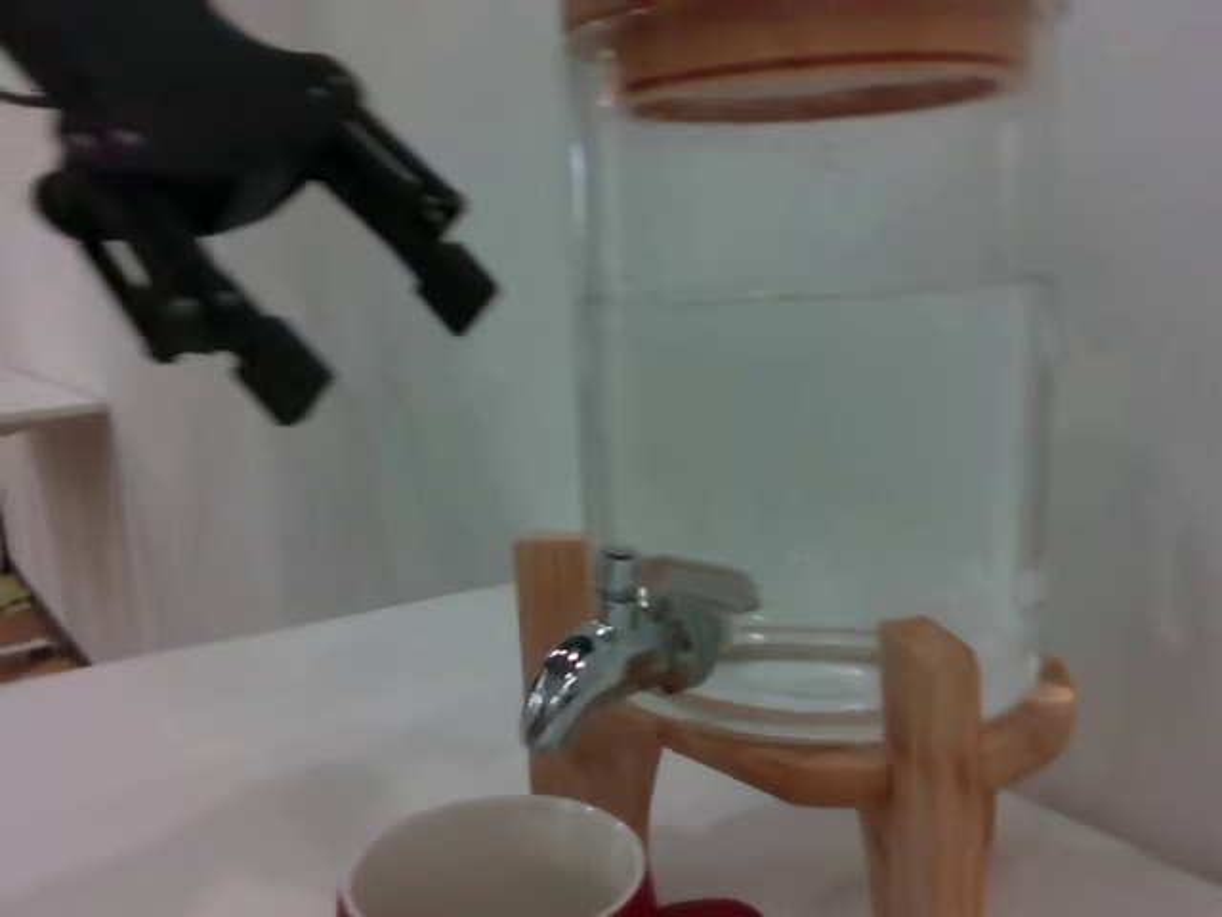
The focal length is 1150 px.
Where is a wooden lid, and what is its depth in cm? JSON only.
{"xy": [810, 46], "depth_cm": 31.4}
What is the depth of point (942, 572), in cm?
34.1
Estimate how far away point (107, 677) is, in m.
0.744
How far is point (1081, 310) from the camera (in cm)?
49.0
